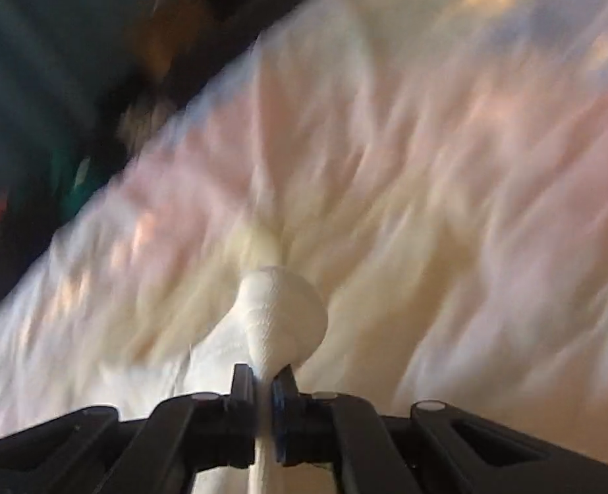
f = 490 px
The range from the camera to the point at (264, 56) is 67.7 centimeters.
The distance from the point at (331, 178) to the point at (356, 283) is 12.5 centimeters.
The estimated distance from the point at (429, 105) to the point at (560, 278) is 21.9 centimeters.
The real-world distance between the point at (464, 101) and the point at (264, 56) is approximately 39.2 centimeters.
Seen from the camera, the point at (560, 278) lies at a depth of 22.4 centimeters.
Measured from the camera, the point at (464, 101) is 37.1 centimeters away.
